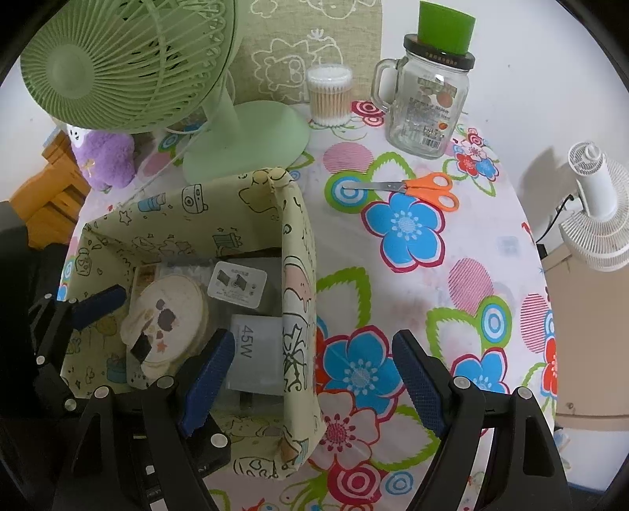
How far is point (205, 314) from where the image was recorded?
14.8 centimetres

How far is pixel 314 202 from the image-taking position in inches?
9.24

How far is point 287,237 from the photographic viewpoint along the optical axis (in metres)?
0.113

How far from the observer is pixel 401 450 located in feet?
0.484

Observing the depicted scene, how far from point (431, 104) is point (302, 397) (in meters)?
0.258

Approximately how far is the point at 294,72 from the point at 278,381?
1.224 feet

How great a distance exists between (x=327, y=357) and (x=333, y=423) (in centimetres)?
5.6

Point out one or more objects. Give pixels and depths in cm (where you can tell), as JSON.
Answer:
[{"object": "green fan", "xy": [130, 63]}, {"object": "pale green fabric storage box", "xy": [299, 236], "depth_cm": 11.4}, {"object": "white fan", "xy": [602, 208]}, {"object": "white charger", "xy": [238, 285], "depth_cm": 15.5}, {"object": "glass jar mug", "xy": [427, 102]}, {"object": "cotton swab tub", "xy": [328, 94], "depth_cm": 23.1}]

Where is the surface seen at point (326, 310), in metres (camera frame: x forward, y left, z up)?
(0.197, -0.011, -0.034)

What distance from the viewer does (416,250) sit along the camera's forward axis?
20.7 centimetres

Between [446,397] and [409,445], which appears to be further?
[409,445]

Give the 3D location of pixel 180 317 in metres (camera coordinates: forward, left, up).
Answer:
(0.144, 0.089, -0.033)

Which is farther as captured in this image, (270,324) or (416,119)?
(416,119)

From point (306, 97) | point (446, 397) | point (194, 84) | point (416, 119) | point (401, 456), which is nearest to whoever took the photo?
point (446, 397)

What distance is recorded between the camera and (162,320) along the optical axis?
143mm

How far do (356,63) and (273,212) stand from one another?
0.933 ft

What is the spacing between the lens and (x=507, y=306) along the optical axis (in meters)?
0.178

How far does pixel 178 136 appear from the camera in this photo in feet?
1.026
